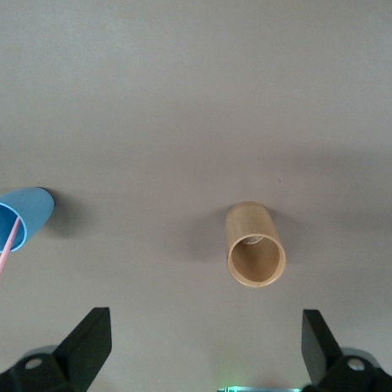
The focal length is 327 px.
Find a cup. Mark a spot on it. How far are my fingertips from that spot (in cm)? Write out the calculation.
Where the fingertips would meet: pixel (210, 316), depth ≈ 16.4 cm
Cup: pixel (7, 221), depth ≈ 49.5 cm
Ahead = object depth − fingertip depth = 49.5 − 16.4 = 33.1 cm
Right of the fingertips ≈ -33.4 cm
Down from the fingertips ≈ -2.4 cm
Distance = √(ahead² + right² + down²) = √(33.1² + (-33.4)² + (-2.4)²) = 47.1 cm
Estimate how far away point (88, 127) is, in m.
0.505
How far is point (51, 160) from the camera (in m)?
0.522
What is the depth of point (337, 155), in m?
0.524
